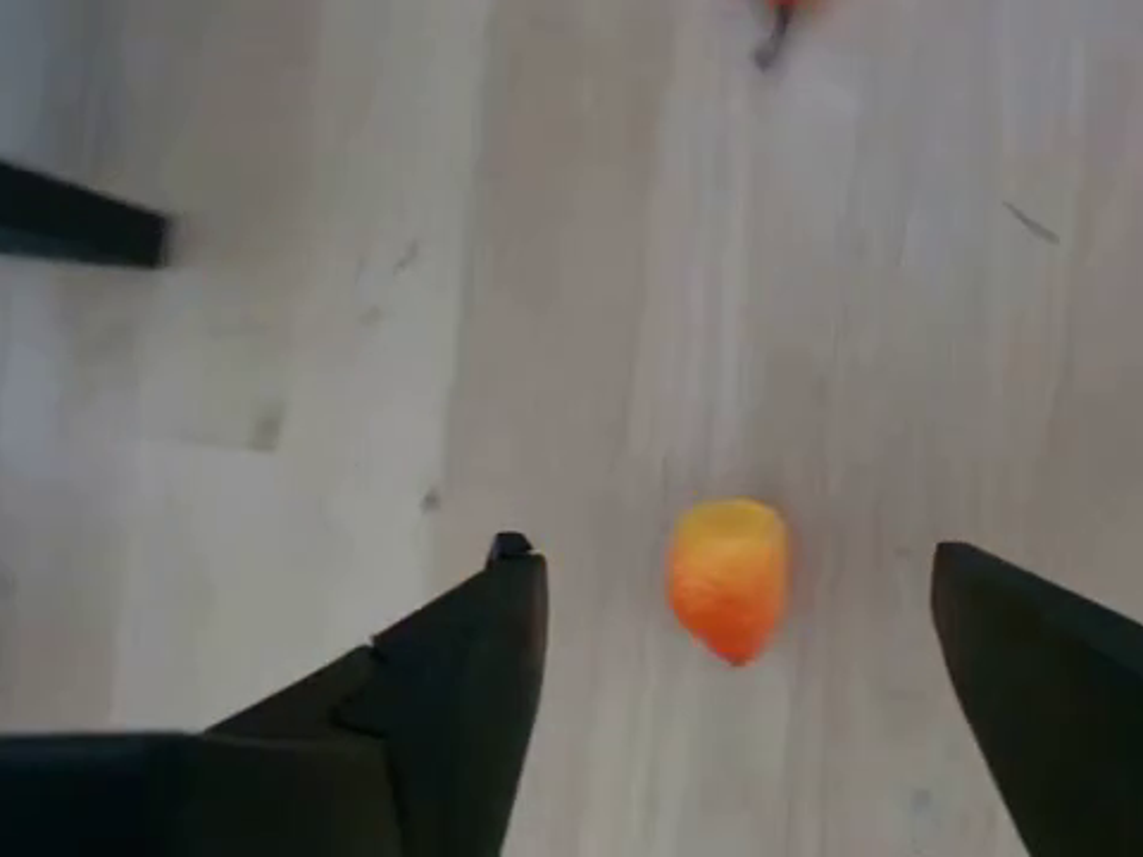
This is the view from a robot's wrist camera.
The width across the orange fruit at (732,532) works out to 24 mm.
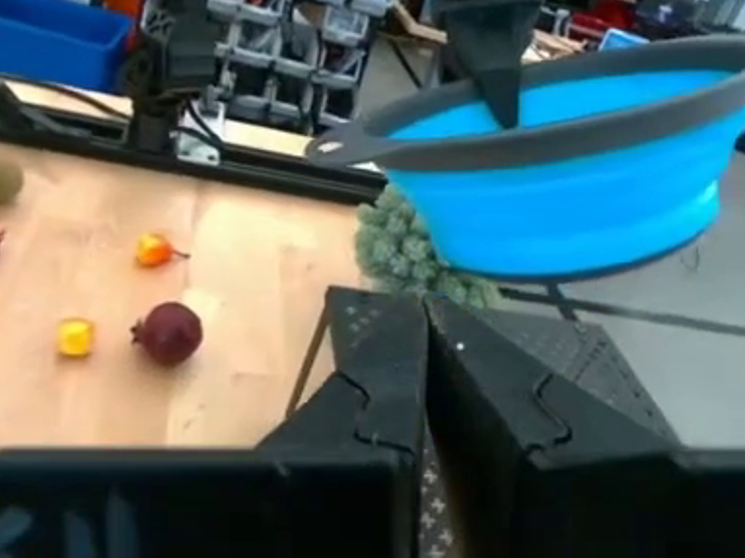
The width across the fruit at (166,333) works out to 47 mm.
